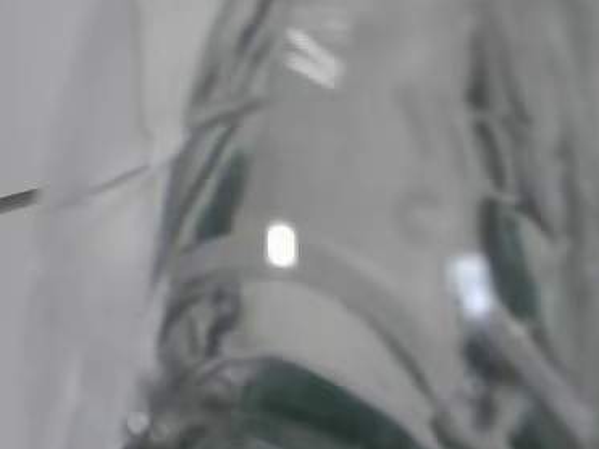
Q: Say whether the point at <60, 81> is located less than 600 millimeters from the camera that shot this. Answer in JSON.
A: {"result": true}
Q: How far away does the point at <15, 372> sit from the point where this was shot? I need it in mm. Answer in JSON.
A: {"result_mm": 425}
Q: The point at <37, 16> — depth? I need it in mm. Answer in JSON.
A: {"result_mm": 389}
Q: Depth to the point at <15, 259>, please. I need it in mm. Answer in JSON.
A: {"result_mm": 408}
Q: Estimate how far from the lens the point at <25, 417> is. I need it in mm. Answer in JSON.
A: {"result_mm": 435}
